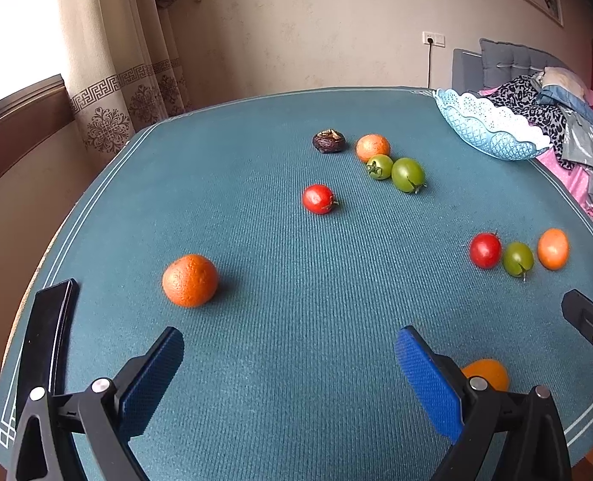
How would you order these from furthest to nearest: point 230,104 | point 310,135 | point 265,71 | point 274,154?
point 265,71 → point 230,104 → point 310,135 → point 274,154

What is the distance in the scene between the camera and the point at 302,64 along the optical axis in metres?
1.250

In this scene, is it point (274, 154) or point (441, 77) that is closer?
point (274, 154)

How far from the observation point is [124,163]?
1.246 ft

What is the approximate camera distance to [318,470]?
96 mm

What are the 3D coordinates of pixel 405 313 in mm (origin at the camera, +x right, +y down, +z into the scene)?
(73, 48, 160)

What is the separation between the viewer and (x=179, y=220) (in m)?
0.246

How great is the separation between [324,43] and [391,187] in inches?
55.19

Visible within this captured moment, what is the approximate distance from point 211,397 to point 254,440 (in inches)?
1.48

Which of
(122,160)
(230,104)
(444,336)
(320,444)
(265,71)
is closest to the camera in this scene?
(320,444)

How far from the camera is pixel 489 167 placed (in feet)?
0.912

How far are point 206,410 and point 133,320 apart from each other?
9.4 cm

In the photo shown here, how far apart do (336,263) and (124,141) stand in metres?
0.684

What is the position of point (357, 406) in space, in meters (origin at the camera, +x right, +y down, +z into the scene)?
(0.035, 0.092, 0.122)

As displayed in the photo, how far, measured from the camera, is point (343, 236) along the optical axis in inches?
8.36

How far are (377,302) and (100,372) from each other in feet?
0.688

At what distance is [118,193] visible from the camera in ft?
0.996

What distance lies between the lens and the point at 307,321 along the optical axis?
16.4cm

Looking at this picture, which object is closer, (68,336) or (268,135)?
(68,336)

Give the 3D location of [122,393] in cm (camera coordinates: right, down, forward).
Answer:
(-5.2, 4.5, 5.6)

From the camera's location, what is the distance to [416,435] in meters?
0.103

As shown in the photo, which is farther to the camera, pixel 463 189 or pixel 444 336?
pixel 463 189

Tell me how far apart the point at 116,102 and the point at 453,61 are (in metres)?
1.877
